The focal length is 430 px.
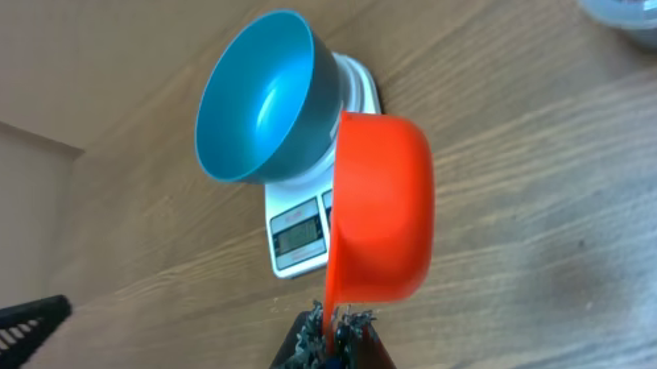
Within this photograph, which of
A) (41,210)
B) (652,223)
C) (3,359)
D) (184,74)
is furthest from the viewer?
(41,210)

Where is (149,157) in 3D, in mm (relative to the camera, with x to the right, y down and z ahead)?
(-308, -47, 749)

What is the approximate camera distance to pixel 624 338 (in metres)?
0.240

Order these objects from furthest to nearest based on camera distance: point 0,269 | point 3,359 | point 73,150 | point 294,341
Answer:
point 73,150, point 0,269, point 3,359, point 294,341

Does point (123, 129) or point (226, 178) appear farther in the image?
point (123, 129)

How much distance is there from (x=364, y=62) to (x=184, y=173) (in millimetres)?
342

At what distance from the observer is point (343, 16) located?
0.499 metres

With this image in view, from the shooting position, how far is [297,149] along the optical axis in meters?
0.356

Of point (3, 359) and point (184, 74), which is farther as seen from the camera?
point (184, 74)

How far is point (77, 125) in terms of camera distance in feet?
2.989

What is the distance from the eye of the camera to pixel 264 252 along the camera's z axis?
1.555ft

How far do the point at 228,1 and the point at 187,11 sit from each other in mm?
67

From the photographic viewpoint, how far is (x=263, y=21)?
16.22 inches

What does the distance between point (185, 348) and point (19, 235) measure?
23.65 inches

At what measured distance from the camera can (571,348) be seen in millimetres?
257

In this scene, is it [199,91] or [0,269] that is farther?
[0,269]

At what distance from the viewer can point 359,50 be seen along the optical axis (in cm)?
46.3

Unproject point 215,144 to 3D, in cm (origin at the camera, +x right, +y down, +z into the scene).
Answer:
(-11.5, -4.1, 44.2)

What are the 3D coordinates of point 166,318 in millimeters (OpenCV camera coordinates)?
(-210, 175, 568)

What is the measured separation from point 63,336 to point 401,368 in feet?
2.304

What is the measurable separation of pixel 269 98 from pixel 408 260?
0.398 meters

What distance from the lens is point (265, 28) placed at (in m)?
0.418

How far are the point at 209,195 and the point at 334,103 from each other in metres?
0.283
